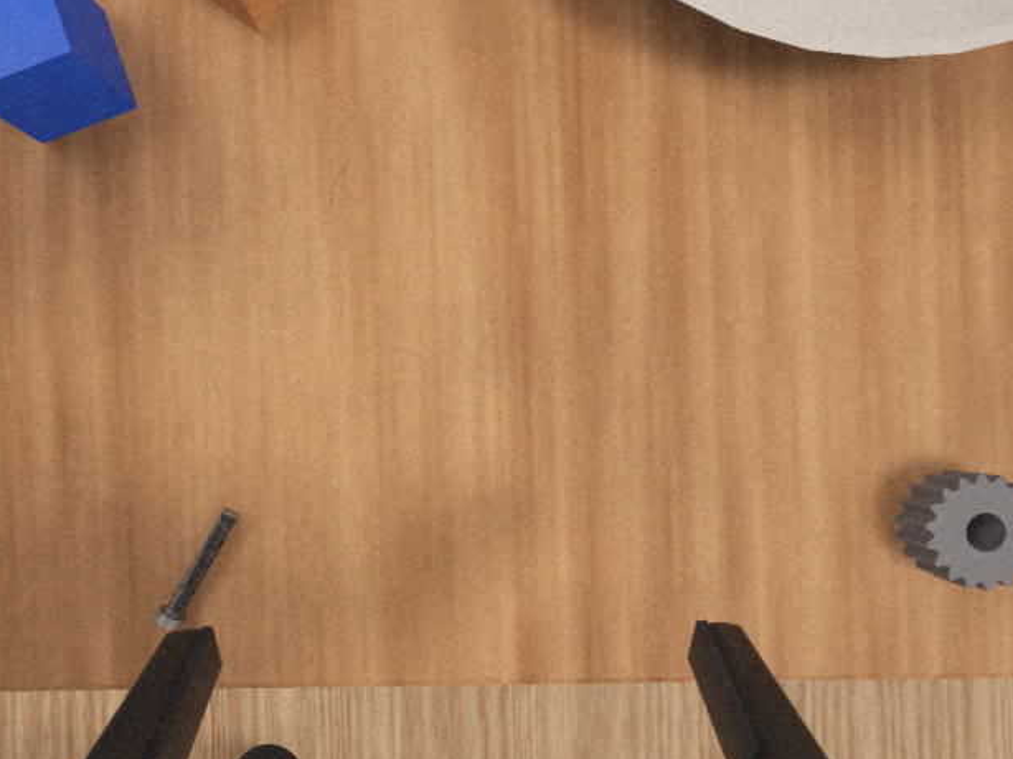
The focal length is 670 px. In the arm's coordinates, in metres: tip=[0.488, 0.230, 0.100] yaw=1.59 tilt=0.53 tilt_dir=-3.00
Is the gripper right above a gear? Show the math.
Gear: pixel (989, 532)
Spot straight below the gripper: (472, 565)
Gap right in the image ≈ 0.106 m
Gap up in the image ≈ 0.009 m
Image right, in the arm's axes = (cos(yaw), sin(yaw)) = (cos(1.59), sin(1.59)) = (-0.019, 1.000)
Image up, in the arm's axes = (-sin(yaw), cos(yaw)) = (-1.000, -0.019)
Move = gap right * image right + gap up * image up = 0.106 * (-0.019, 1.000) + 0.009 * (-1.000, -0.019) = (-0.011, 0.106) m
Goal = tip + move = (0.488, 0.230) + (-0.011, 0.106) = (0.477, 0.336) m
Length of the move = sqrt((-0.011)^2 + 0.106^2) = 0.107 m
Lined up (within 0.02 m)? 0.107 >= 0.02, so no
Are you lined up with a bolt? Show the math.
Bolt: pixel (195, 575)
Spot straight below the gripper: (472, 565)
Gap right in the image ≈ -0.060 m
Gap up in the image ≈ -0.001 m
Image right, in the arm's axes = (cos(yaw), sin(yaw)) = (cos(1.59), sin(1.59)) = (-0.019, 1.000)
Image up, in the arm's axes = (-sin(yaw), cos(yaw)) = (-1.000, -0.019)
Move = gap right * image right + gap up * image up = -0.060 * (-0.019, 1.000) + (-0.001) * (-1.000, -0.019) = (0.002, -0.060) m
Goal = tip + move = (0.488, 0.230) + (0.002, -0.060) = (0.490, 0.170) m
Length of the move = sqrt(0.002^2 + (-0.060)^2) = 0.060 m
Lined up (within 0.02 m)? 0.060 >= 0.02, so no
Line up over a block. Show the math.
Block: pixel (30, 50)
Spot straight below the gripper: (472, 565)
Gap right in the image ≈ -0.083 m
Gap up in the image ≈ 0.104 m
Image right, in the arm's axes = (cos(yaw), sin(yaw)) = (cos(1.59), sin(1.59)) = (-0.019, 1.000)
Image up, in the arm's axes = (-sin(yaw), cos(yaw)) = (-1.000, -0.019)
Move = gap right * image right + gap up * image up = -0.083 * (-0.019, 1.000) + 0.104 * (-1.000, -0.019) = (-0.102, -0.085) m
Goal = tip + move = (0.488, 0.230) + (-0.102, -0.085) = (0.386, 0.145) m
Length of the move = sqrt((-0.102)^2 + (-0.085)^2) = 0.133 m
Lined up already (within 0.02 m)? 0.133 >= 0.02, so no
